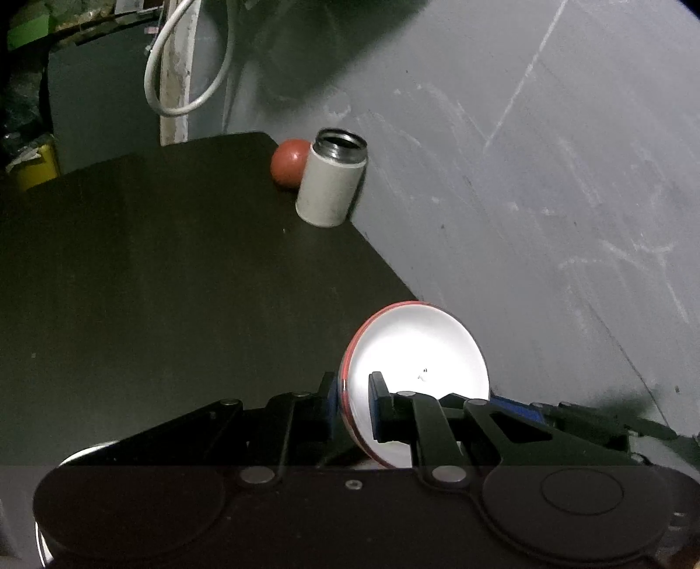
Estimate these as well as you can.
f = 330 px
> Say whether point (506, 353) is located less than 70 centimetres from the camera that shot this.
Yes.
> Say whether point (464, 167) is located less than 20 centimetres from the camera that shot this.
No.
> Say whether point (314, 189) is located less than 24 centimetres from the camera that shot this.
No.
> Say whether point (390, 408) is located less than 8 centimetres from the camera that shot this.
No.
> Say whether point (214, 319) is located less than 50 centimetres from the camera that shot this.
Yes.
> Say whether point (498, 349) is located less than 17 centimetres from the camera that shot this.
No.
